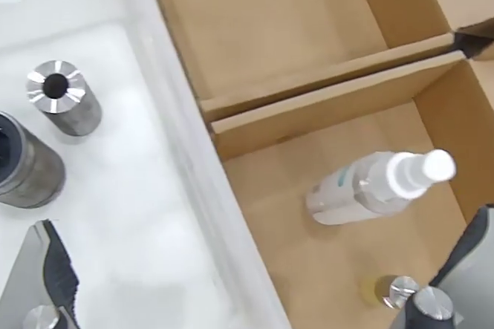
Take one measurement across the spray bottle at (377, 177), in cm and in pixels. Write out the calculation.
Real size ≈ 3.9 cm
Edge pixels: (368, 154), (392, 214)
Size in pixels = √((392 − 368)² + (214 − 154)²) = 65 px
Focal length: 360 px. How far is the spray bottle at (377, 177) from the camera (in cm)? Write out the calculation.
Distance from the camera = focal length × real size / size in pixels = 360 × 3.9 / 65 = 21.6 cm
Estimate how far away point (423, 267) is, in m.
0.308
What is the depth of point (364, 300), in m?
0.295
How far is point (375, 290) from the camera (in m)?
0.281
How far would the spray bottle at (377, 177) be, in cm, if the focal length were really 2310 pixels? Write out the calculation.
Distance from the camera = focal length × real size / size in pixels = 2310 × 3.9 / 65 = 138.6 cm
